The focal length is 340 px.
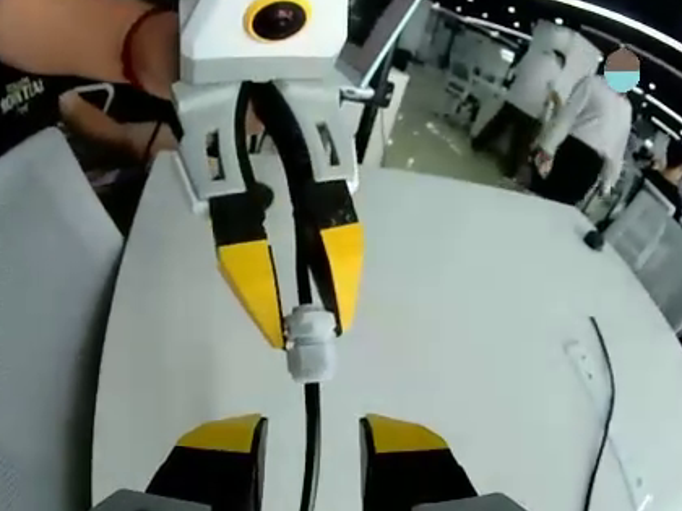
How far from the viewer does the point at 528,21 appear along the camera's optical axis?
12.674ft

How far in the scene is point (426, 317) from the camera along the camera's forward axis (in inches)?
15.66

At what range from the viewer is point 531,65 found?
283.1 cm

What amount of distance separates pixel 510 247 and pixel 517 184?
3.102m

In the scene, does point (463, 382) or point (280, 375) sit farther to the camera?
point (463, 382)

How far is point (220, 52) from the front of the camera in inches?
4.67

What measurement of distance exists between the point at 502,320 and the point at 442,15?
5707 mm

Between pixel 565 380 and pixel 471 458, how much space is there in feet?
0.703

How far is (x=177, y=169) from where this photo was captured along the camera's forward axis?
1.600 ft

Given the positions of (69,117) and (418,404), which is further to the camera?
(69,117)

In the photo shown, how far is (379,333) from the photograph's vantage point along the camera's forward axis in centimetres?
35.9

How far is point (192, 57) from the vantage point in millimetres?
115

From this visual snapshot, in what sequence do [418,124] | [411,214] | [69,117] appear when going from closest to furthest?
[411,214]
[69,117]
[418,124]

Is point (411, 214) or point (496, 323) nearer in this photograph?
point (496, 323)

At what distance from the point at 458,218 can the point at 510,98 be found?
11.235 feet

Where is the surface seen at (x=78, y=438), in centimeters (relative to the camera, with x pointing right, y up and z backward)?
(-21.6, -15.9, -19.7)

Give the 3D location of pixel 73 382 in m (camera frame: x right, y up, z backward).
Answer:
(-0.231, -0.114, -0.221)

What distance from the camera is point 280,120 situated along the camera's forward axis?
0.533 ft

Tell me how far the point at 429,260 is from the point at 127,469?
0.439m

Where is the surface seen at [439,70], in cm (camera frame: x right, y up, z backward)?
(160.1, 284.5, -466.8)

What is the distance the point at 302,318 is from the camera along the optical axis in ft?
0.452

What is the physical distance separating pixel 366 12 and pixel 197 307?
671 mm

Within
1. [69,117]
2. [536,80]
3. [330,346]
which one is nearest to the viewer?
[330,346]
